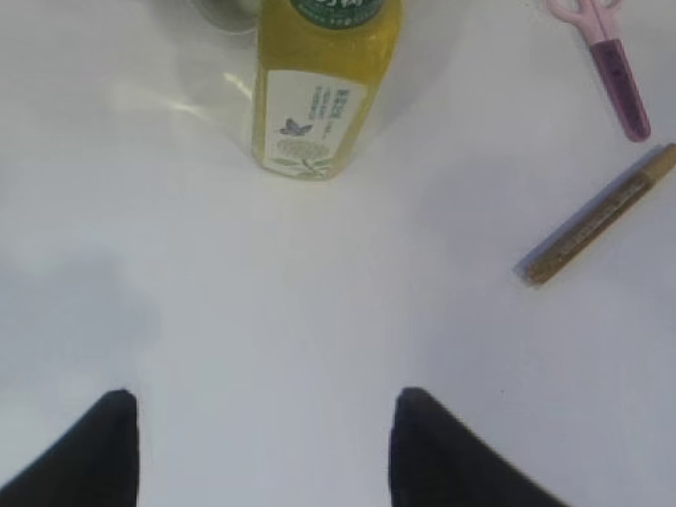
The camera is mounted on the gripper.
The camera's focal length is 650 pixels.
To put a marker next to the pink scissors on the side nearest the bottle at column 329, row 24, should it go on the right or left of the pink scissors in the photo?
left
Cutting the photo along a vertical line between the pink scissors and the bottle at column 329, row 24, which half, left or right, would the bottle at column 329, row 24 end up in?
left
Which of the pink scissors or the bottle at column 329, row 24 could the wrist camera touch with a shorter straight move?
the bottle
If this photo were converted to a disparity image with closer points shown lighter, which would be darker, the pink scissors or the bottle at column 329, row 24?
the pink scissors
